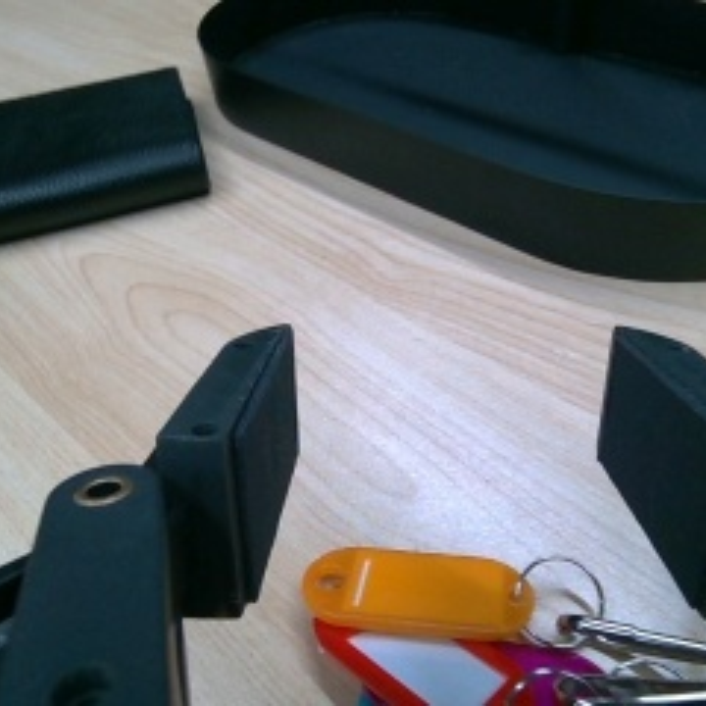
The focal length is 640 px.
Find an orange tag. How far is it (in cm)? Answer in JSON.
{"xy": [392, 592], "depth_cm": 13.0}
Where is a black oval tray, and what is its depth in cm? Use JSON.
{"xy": [645, 136], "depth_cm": 25.7}
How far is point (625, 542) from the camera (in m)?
0.142
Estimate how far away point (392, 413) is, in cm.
17.1
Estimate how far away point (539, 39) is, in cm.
32.3
